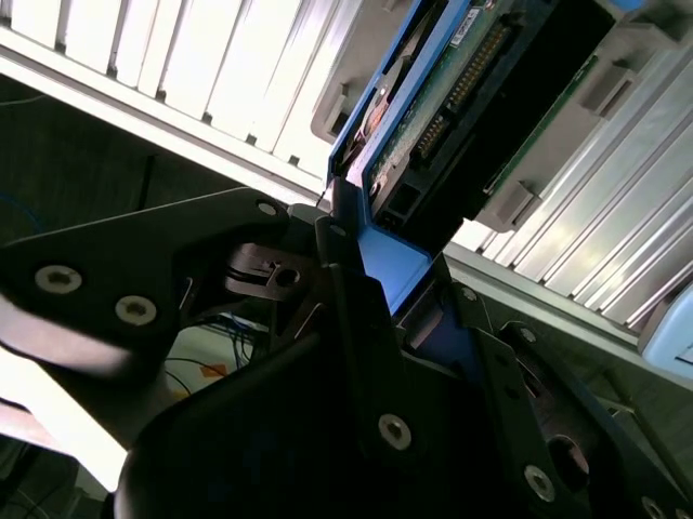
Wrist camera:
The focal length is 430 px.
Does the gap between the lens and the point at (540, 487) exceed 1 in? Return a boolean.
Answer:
true
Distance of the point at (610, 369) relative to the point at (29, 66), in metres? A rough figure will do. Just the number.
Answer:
1.89
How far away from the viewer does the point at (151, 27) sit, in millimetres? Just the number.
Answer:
323
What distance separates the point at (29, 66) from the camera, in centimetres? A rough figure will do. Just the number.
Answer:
34
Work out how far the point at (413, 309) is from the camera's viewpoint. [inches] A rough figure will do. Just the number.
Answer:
5
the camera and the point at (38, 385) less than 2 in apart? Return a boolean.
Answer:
false
